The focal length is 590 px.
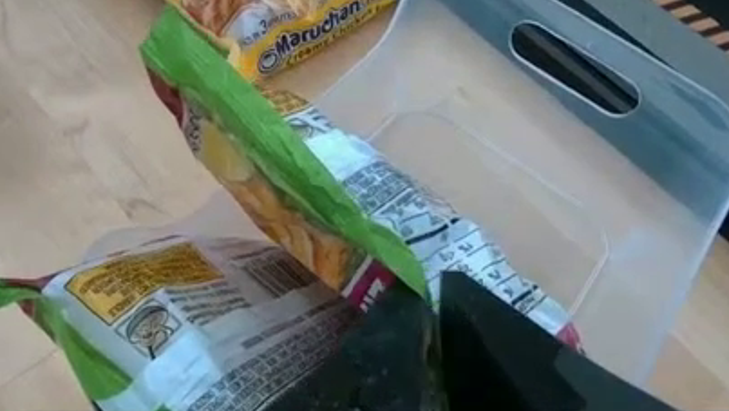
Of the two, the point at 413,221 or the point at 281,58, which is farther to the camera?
the point at 281,58

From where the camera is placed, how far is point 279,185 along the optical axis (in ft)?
0.391

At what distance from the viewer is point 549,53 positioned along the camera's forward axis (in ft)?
0.993

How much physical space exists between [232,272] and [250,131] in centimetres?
3.5

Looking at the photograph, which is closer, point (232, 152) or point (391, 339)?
point (391, 339)

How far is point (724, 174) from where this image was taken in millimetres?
261

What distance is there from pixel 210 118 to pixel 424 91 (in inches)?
7.35

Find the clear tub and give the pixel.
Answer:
(583,138)

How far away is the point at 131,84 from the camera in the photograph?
27.6 centimetres

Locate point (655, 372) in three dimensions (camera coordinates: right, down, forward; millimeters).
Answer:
(120, 68, 240)

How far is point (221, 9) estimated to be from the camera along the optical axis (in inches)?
10.57

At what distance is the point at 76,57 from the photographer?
0.918ft

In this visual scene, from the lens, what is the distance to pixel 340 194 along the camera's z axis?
0.369 ft

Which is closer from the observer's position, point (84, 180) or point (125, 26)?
point (84, 180)

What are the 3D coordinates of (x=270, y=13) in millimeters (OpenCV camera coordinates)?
(-43, -87, 264)

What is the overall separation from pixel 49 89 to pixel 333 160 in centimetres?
19.1

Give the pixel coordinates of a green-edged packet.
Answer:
[277,163]

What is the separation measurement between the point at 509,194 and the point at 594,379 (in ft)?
0.697

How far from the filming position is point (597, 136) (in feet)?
0.971
